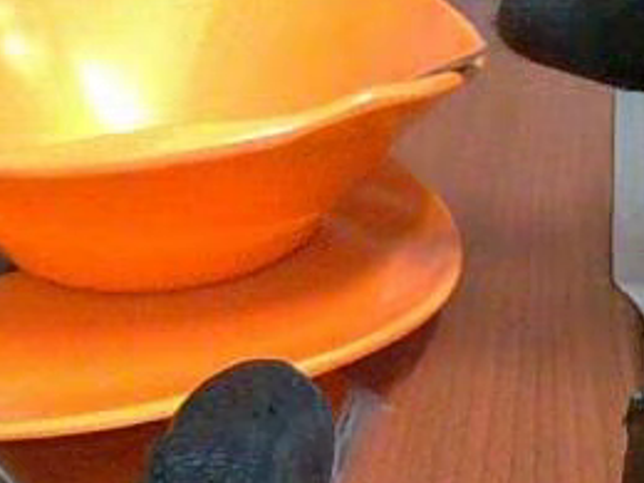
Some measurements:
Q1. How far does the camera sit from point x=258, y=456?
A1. approximately 0.077m

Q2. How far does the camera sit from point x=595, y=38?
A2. approximately 0.206m

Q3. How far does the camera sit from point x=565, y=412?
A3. approximately 0.234m

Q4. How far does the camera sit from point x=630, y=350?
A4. approximately 0.260m

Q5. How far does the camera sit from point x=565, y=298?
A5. approximately 0.282m

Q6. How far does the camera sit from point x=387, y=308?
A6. approximately 0.245m

